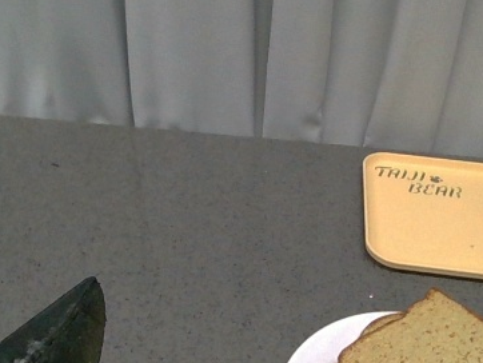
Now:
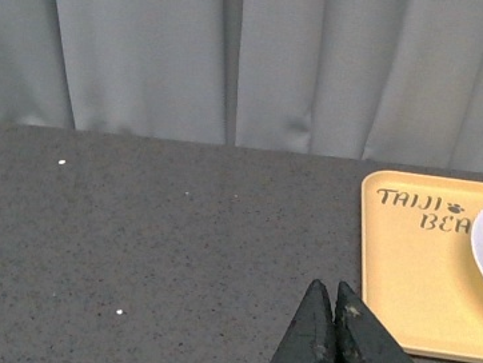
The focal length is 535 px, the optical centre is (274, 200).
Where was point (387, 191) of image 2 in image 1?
[383, 168]
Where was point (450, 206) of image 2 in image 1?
[432, 177]
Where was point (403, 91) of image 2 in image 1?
[393, 90]
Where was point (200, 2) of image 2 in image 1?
[238, 24]
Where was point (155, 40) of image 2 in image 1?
[202, 54]
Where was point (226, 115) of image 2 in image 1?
[255, 113]
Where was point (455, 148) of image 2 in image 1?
[436, 136]
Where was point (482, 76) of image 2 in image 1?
[454, 78]
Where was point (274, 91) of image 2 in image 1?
[293, 92]
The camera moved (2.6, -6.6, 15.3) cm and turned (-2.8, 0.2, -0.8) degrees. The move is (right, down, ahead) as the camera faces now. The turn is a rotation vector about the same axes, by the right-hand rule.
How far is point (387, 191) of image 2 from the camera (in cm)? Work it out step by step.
In image 1: (383, 168)
Lens distortion: small
Without the rotation = (383, 168) rotated by (2.8, -0.2, 0.8) degrees = (382, 143)
Shift in y = 143 − 191 = -48 px
Pixels from centre = 143 − 200 = -57 px
Depth = (focal length × move down − pixels from centre × move ahead) ÷ shift = (535 × (-6.6) − (-57) × 15.3) ÷ (-48) = (-3531 − (-872.1)) ÷ (-48) = -2658.9 ÷ (-48) = 55.4 cm
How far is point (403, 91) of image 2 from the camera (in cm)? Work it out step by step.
In image 1: (393, 90)
Lens distortion: small
Without the rotation = (393, 90) rotated by (2.8, -0.2, 0.8) degrees = (394, 64)
Shift in y = 64 − 91 = -27 px
Pixels from centre = 64 − 200 = -136 px
Depth = (focal length × move down − pixels from centre × move ahead) ÷ shift = (535 × (-6.6) − (-136) × 15.3) ÷ (-27) = (-3531 − (-2080.8)) ÷ (-27) = -1450.2 ÷ (-27) = 53.7 cm
